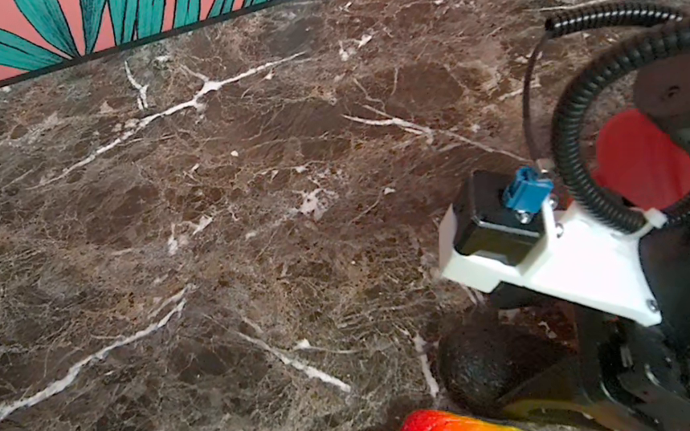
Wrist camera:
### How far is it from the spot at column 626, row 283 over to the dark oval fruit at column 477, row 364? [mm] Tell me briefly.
Somewhere around 127 millimeters.

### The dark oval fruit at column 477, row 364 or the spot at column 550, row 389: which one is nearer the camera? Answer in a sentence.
The closer one is the spot at column 550, row 389.

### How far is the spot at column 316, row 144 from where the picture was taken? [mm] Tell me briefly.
484 millimeters, roughly.

